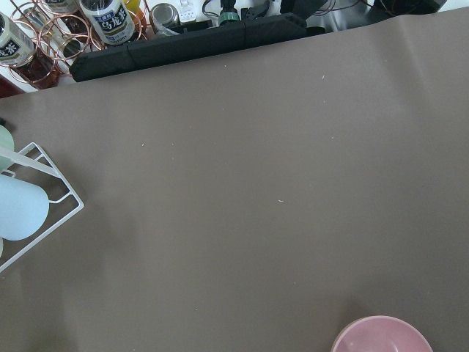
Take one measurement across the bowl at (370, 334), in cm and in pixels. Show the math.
Real size ≈ 10.3 cm
Edges: (339, 334), (421, 334)
Size in pixels = 421 − 339 = 82 px
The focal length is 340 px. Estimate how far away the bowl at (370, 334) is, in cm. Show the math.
Depth = focal length × real size ÷ size in pixels = 340 × 10.3 ÷ 82 = 42.7 cm
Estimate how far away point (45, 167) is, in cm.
48.7
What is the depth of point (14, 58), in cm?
54.8
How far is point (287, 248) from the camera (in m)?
0.50
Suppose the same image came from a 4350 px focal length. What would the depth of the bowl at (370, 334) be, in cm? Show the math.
Depth = focal length × real size ÷ size in pixels = 4350 × 10.3 ÷ 82 = 546.4 cm
